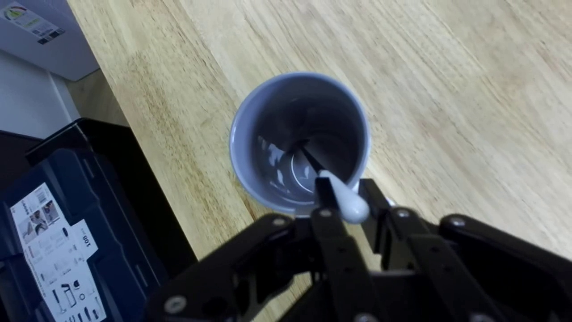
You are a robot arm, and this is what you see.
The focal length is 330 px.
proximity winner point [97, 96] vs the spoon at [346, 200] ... spoon at [346, 200]
